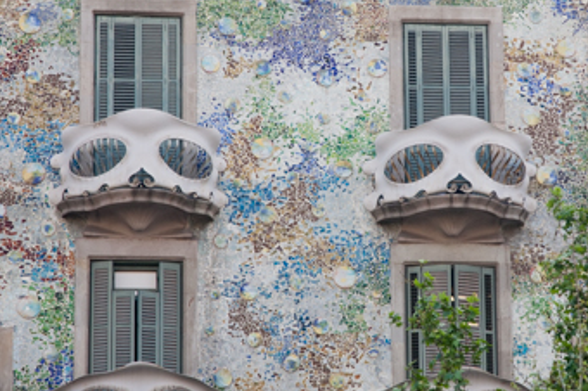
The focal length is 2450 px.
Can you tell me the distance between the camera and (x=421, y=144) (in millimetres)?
32488

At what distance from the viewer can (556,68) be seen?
1323 inches

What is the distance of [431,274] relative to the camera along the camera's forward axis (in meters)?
32.3

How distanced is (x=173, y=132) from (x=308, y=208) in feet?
7.01

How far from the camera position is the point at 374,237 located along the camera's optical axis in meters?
32.8

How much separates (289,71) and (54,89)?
3.18 meters

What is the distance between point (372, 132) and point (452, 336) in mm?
5050

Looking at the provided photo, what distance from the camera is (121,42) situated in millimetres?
33274

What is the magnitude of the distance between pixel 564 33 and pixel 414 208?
3481 millimetres

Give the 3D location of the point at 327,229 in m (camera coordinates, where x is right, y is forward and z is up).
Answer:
(0.45, 32.80, -0.45)

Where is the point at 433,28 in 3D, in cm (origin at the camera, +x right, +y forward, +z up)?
(191, 3361, 229)

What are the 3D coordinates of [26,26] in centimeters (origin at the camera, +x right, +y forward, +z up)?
(-360, 3322, 228)

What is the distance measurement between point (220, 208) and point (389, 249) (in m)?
2.33

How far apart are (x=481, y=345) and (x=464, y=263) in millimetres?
3953

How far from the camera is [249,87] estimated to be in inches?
1308

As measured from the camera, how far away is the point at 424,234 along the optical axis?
3270 centimetres

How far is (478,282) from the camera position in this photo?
32748mm

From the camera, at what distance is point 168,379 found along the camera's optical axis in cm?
3135
